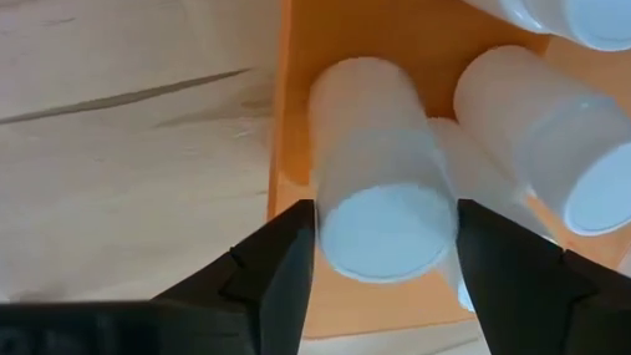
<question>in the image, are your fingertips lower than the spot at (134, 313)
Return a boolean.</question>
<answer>false</answer>
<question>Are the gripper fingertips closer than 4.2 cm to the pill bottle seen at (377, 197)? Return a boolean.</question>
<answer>true</answer>
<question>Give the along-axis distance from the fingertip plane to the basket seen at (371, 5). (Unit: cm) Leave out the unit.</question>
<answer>5.5</answer>
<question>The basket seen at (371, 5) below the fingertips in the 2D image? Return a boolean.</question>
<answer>false</answer>
